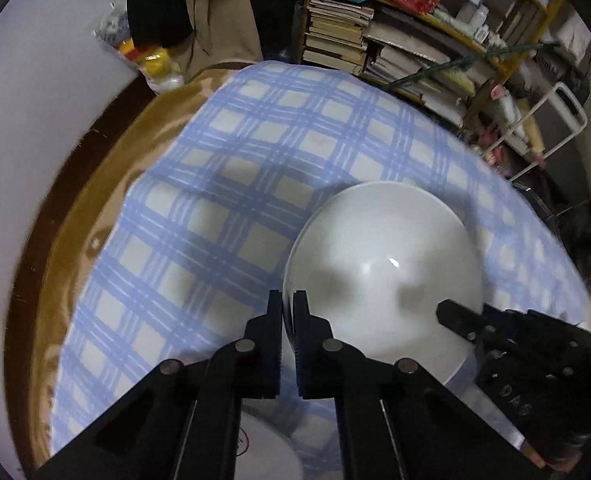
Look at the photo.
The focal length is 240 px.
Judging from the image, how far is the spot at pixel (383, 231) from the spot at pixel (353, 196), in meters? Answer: About 0.041 meters apart.
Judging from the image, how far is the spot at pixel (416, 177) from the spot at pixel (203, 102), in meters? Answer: About 0.246 meters apart.
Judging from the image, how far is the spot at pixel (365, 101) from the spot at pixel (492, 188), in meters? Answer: About 0.194 meters apart.
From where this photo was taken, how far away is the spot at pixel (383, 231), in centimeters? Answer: The spot at pixel (383, 231) sits about 16.3 centimeters away.
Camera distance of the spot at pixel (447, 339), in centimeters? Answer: 13.3 centimeters from the camera.
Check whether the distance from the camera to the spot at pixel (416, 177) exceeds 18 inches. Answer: No.
